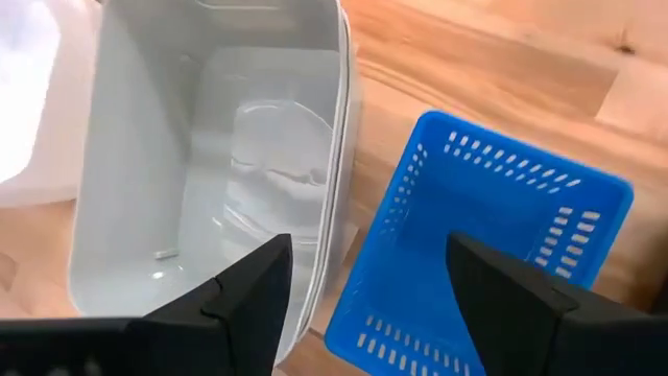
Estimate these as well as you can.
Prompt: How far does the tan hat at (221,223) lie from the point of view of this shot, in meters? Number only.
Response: not visible

